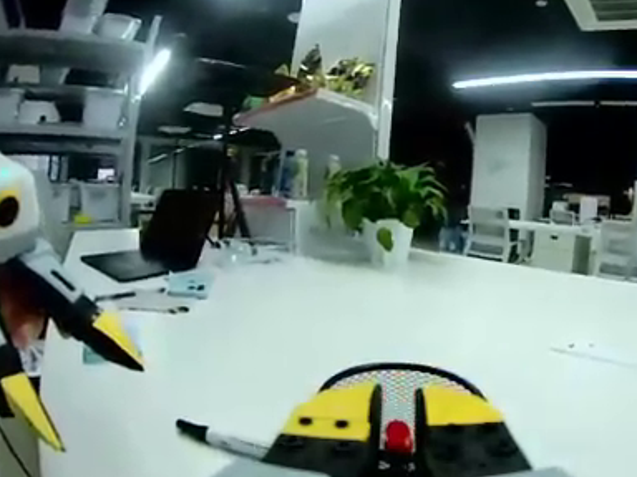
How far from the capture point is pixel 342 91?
1.226 metres

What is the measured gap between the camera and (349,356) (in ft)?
1.389

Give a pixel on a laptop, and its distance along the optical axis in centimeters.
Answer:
(161, 240), 94.5 centimeters

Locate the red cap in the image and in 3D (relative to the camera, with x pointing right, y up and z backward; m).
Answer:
(395,438), at (0.026, -0.079, -0.118)

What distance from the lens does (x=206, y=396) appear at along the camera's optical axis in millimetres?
317

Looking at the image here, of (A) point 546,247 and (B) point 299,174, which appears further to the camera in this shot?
(A) point 546,247

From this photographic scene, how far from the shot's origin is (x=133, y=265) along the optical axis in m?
0.788

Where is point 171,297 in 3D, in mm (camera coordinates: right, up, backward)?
(-273, -108, -596)

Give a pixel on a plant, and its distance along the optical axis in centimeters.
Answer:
[384,197], 90.3 centimeters

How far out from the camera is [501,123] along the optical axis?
15.912 feet

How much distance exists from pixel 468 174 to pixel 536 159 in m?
1.186

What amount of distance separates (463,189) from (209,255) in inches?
201.23

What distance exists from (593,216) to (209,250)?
5275mm

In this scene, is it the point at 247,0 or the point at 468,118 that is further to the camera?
the point at 468,118

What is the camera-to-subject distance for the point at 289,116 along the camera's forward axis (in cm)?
139.0

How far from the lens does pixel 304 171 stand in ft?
4.046

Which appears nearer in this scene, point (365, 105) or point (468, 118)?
point (365, 105)

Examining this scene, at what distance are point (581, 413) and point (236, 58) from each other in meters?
4.828

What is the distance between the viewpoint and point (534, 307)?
57.9 centimetres

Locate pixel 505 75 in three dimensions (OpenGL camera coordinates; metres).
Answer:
(2.211, 2.034, -3.502)
